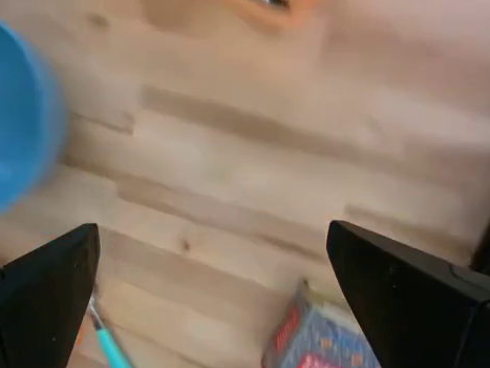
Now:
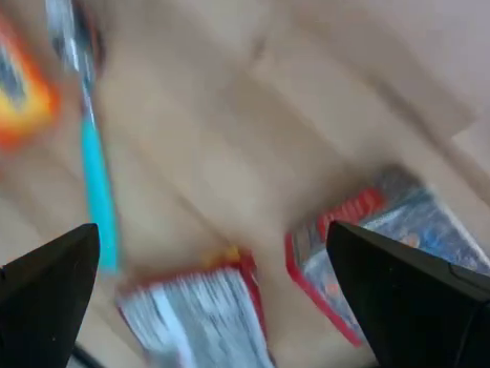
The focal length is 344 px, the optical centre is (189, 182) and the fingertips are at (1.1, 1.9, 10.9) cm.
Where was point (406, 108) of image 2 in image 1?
[289, 245]
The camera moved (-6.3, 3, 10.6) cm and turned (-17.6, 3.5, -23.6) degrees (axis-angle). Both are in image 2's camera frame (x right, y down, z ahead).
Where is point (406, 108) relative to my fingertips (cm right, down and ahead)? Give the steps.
Same point in image 1: (289, 245)
Lens distortion: small
With the camera's turn undone = (289, 245) rotated by (17.6, -3.5, 23.6) degrees = (254, 171)
Parallax in x = 254 − 406 = -152 px
Pixels from centre = 254 − 189 = 65 px
Depth = (focal length × move right − pixels from centre × move ahead) / parallax = (344 × (-6.3) − 65 × 10.6) / (-152) = (-2167.2 − 689) / (-152) = -2856.2 / (-152) = 18.8 cm
Right of the camera ≈ 12.0 cm
Down from the camera ≈ -4.1 cm
Offset = (right, down, depth) − fingertips = (12.0, -4.1, 18.8) − (1.1, 1.9, 10.9) = (10.9, -6.0, 7.9) cm
Would closing now pinch that exact spot? no
